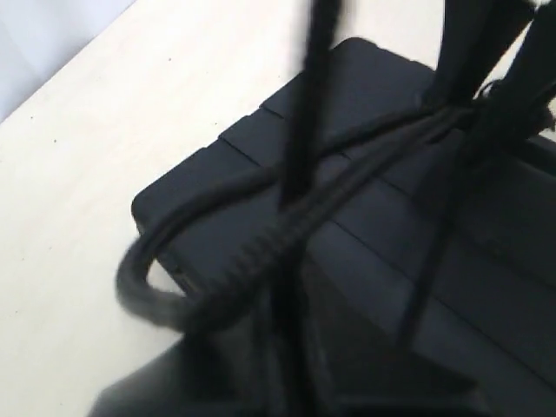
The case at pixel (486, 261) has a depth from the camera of 20 centimeters.
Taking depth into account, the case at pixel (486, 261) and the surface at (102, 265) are 25 centimeters apart.
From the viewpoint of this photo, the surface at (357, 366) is 6 centimeters away.
